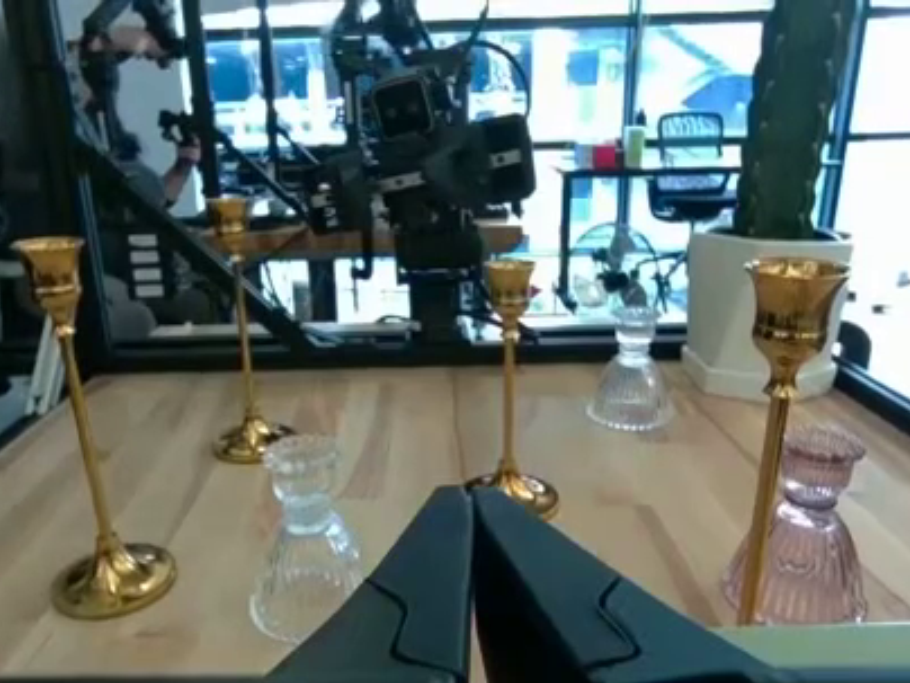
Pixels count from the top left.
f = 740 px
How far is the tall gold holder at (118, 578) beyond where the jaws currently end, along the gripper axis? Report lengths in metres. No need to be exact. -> About 0.25 metres.
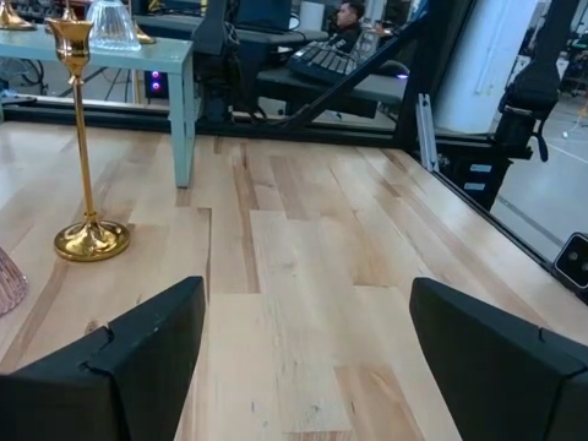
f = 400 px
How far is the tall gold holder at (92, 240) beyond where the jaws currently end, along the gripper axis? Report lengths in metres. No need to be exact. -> About 0.22 metres.
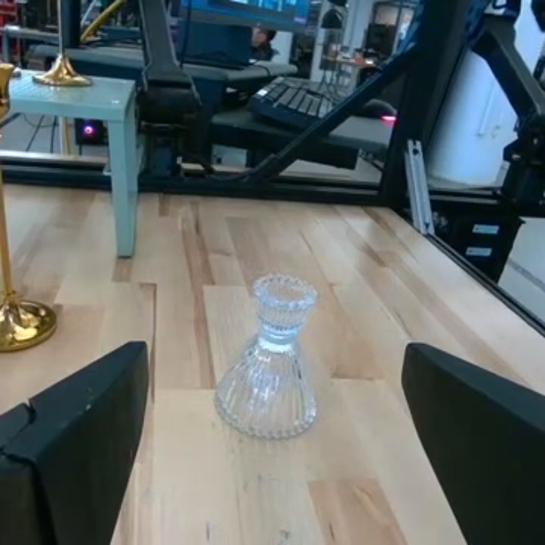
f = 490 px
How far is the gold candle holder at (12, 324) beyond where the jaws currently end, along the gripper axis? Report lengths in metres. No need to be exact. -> About 0.23 metres.
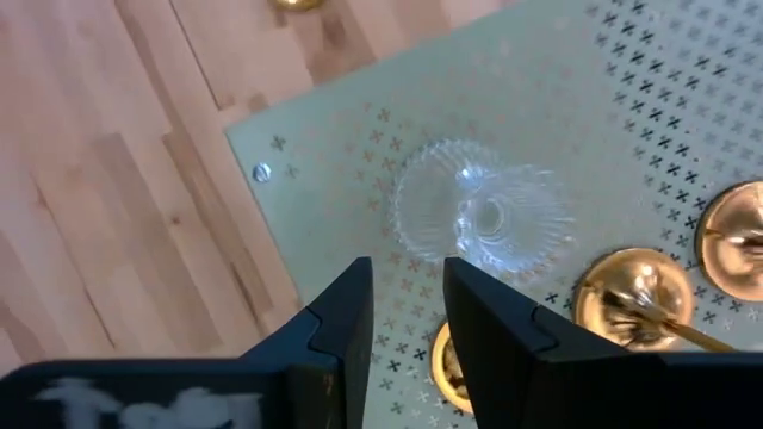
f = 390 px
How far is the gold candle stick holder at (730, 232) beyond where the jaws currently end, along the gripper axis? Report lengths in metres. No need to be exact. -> About 0.10 metres.
